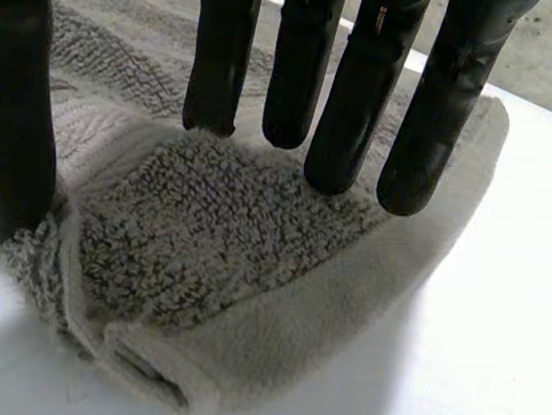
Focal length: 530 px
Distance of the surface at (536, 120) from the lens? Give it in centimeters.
about 52.8 cm
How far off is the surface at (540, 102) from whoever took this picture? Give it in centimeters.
about 61.1 cm
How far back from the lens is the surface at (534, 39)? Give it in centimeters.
about 59.8 cm
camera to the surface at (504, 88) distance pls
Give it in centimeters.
about 62.1 cm
